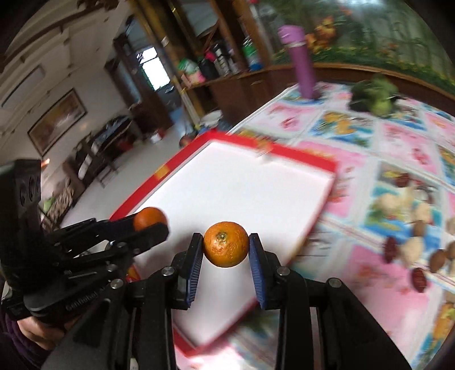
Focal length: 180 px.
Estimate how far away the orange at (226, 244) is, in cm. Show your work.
Actual span ≈ 2.9 cm
Edges: (226, 221), (226, 267)
Apparent span = 267 − 221 = 46 px
Depth = focal length × actual span ÷ apparent span = 180 × 2.9 ÷ 46 = 11.3 cm
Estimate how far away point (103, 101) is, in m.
3.291
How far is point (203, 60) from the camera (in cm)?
123.6
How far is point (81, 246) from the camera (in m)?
0.107
